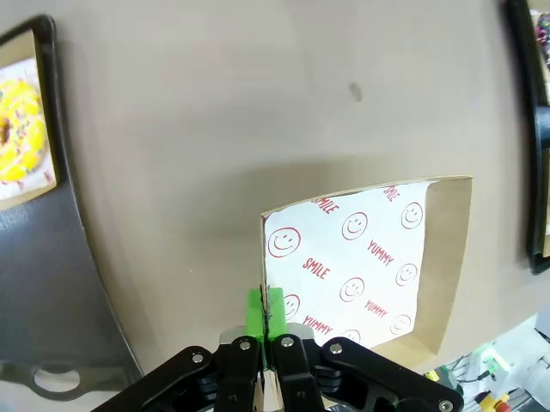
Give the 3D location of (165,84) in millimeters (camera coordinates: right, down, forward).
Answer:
(-92, -106, 238)

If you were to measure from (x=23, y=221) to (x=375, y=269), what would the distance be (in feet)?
1.061

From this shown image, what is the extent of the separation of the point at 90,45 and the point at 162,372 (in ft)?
0.902

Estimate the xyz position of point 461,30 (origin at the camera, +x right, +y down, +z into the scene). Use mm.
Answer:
(201, -194, 252)

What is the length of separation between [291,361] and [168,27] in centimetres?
26.5

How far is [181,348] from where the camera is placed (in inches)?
11.62

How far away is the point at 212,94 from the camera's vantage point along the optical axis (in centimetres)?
24.4

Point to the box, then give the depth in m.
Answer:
(361, 257), 0.178 m

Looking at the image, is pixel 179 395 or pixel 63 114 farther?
pixel 63 114

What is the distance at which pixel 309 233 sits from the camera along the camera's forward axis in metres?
0.162

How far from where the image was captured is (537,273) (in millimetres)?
302

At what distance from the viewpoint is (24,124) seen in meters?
0.192

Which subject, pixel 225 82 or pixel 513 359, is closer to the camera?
pixel 225 82

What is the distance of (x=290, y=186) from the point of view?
10.61 inches

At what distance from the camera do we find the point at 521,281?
13.27 inches

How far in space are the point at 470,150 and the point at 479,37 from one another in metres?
0.135

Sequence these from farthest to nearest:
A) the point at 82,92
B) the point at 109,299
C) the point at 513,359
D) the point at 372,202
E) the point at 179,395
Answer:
the point at 513,359 > the point at 109,299 > the point at 82,92 > the point at 372,202 > the point at 179,395

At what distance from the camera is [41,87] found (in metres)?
0.195
